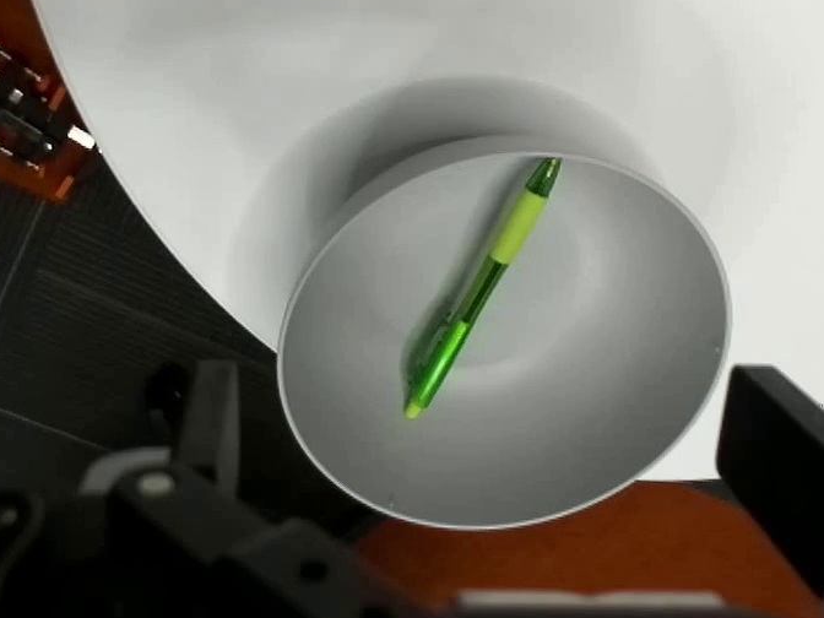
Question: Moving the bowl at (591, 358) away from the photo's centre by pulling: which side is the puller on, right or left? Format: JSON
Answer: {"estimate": "right"}

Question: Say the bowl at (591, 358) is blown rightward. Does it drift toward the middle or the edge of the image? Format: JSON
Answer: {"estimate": "the edge"}

